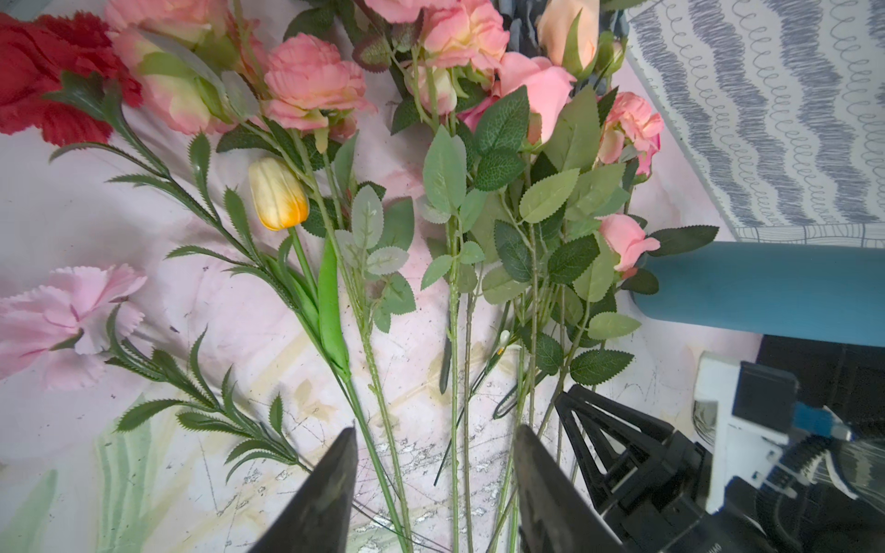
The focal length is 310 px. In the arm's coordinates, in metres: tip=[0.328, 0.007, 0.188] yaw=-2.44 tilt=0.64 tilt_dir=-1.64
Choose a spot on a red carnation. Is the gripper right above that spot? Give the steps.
Red carnation: pixel (78, 49)
Spot straight below the gripper: (340, 335)
Error right in the image ≈ -0.121 m
Error up in the image ≈ 0.144 m
Image right, in the arm's axes = (cos(yaw), sin(yaw)) = (cos(-2.44), sin(-2.44)) = (-0.764, -0.645)
Image up, in the arm's axes = (-sin(yaw), cos(yaw)) = (0.645, -0.764)
Move = error right × image right + error up × image up = -0.121 × (-0.764, -0.645) + 0.144 × (0.645, -0.764) = (0.185, -0.032) m
New position = tip + move = (0.328, 0.007) + (0.185, -0.032) = (0.513, -0.025) m
Length of the move = √(0.185² + (-0.032)²) = 0.188 m
Lined up (within 0.02 m)? 0.188 ≥ 0.02, so no
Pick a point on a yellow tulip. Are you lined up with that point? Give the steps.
Yellow tulip: pixel (278, 192)
Spot straight below the gripper: (340, 335)
Error right in the image ≈ -0.040 m
Error up in the image ≈ 0.094 m
Image right, in the arm's axes = (cos(yaw), sin(yaw)) = (cos(-2.44), sin(-2.44)) = (-0.764, -0.645)
Image up, in the arm's axes = (-sin(yaw), cos(yaw)) = (0.645, -0.764)
Move = error right × image right + error up × image up = -0.040 × (-0.764, -0.645) + 0.094 × (0.645, -0.764) = (0.091, -0.046) m
New position = tip + move = (0.328, 0.007) + (0.091, -0.046) = (0.419, -0.039) m
Length of the move = √(0.091² + (-0.046)²) = 0.102 m
Lined up (within 0.02 m)? 0.102 ≥ 0.02, so no
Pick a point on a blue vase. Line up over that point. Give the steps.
Blue vase: pixel (794, 291)
Spot straight below the gripper: (340, 335)
Error right in the image ≈ 0.369 m
Error up in the image ≈ 0.025 m
Image right, in the arm's axes = (cos(yaw), sin(yaw)) = (cos(-2.44), sin(-2.44)) = (-0.764, -0.645)
Image up, in the arm's axes = (-sin(yaw), cos(yaw)) = (0.645, -0.764)
Move = error right × image right + error up × image up = 0.369 × (-0.764, -0.645) + 0.025 × (0.645, -0.764) = (-0.266, -0.257) m
New position = tip + move = (0.328, 0.007) + (-0.266, -0.257) = (0.062, -0.250) m
Length of the move = √((-0.266)² + (-0.257)²) = 0.370 m
Already lined up (within 0.02 m)? 0.370 ≥ 0.02, so no
